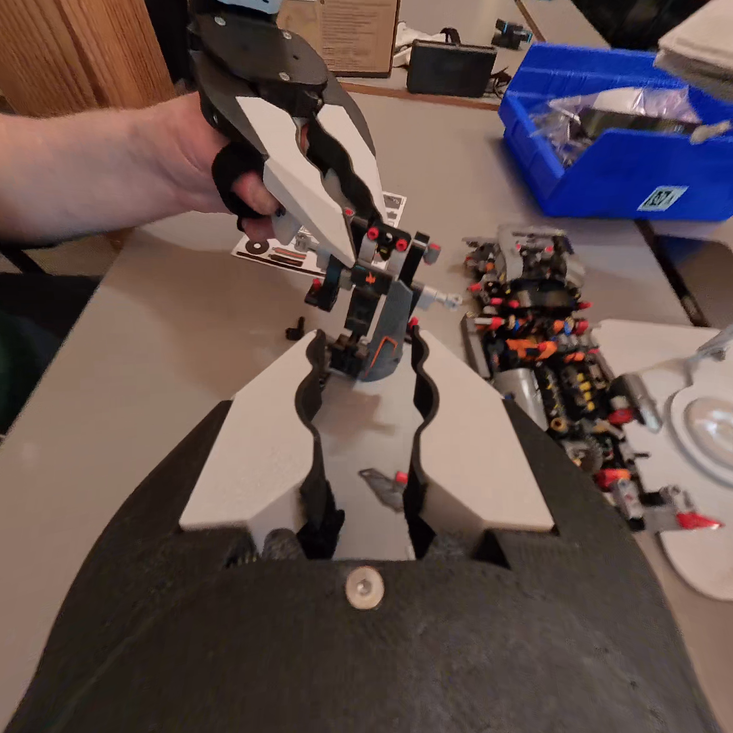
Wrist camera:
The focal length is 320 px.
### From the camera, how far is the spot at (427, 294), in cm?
18.6 centimeters

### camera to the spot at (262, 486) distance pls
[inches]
2.7 inches

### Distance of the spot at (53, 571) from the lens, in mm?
192 millimeters

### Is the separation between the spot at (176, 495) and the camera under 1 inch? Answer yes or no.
no

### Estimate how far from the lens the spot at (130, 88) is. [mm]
480 millimeters

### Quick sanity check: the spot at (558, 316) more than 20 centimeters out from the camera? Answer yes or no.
yes

